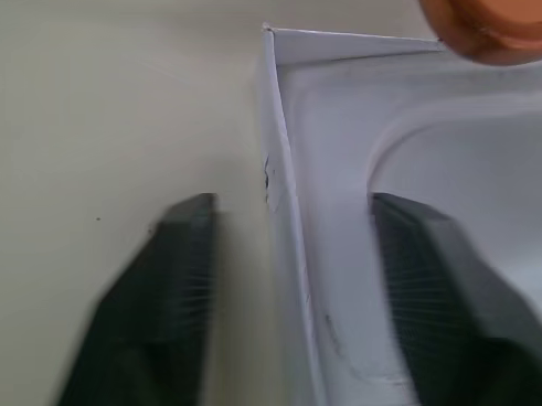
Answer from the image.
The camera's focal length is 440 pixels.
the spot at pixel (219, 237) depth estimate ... 0.101 metres.
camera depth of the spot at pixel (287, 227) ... 0.100 metres.
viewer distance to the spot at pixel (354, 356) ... 0.098 metres.
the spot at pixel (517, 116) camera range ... 0.125 metres.
